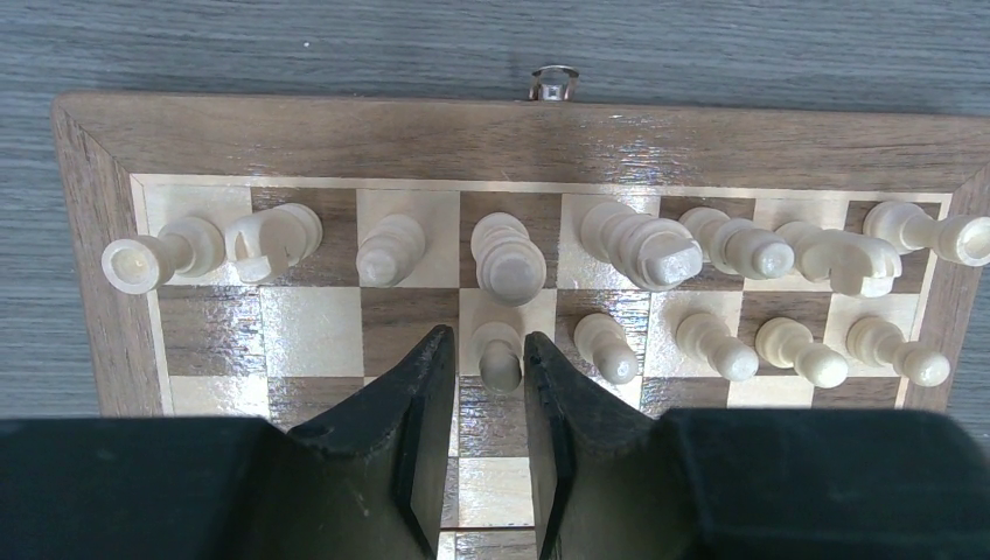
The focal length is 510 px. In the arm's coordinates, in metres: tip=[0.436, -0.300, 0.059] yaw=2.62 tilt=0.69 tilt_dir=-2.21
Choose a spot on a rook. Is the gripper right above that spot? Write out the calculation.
Rook: at (152, 260)
Going straight down, the gripper lands at: (486, 343)
Gap right in the image: about -0.081 m
Gap up in the image: about 0.028 m
Image right, in the arm's axes = (cos(yaw), sin(yaw)) = (cos(2.62), sin(2.62)) = (-0.867, 0.498)
Image up, in the arm's axes = (-sin(yaw), cos(yaw)) = (-0.498, -0.867)
Move = gap right * image right + gap up * image up = -0.081 * (-0.867, 0.498) + 0.028 * (-0.498, -0.867) = (0.056, -0.065) m
New position = tip + move = (0.436, -0.300) + (0.056, -0.065) = (0.492, -0.365) m
Distance to move = sqrt(0.056^2 + (-0.065)^2) = 0.086 m
Lined up (within 0.02 m)? 0.086 >= 0.02, so no
